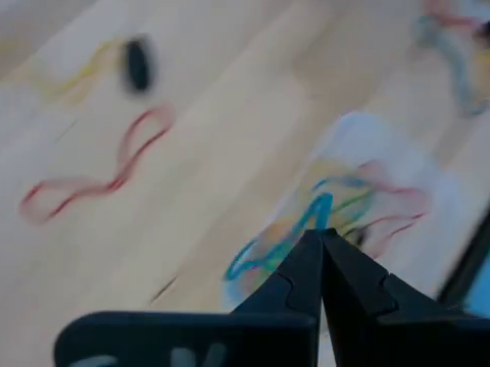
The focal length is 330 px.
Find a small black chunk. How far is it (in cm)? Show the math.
Position in the image: (138, 62)
Edges: (126, 67), (150, 65)
Apparent size = sqrt((150 - 126)**2 + (67 - 65)**2) = 24 px
Real size ~ 2.3 cm
Distance = focal length * real size / apparent size = 330 * 2.3 / 24 = 31.6 cm
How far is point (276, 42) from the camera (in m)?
0.36
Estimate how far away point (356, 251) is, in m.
0.09
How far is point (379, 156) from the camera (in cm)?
36.7
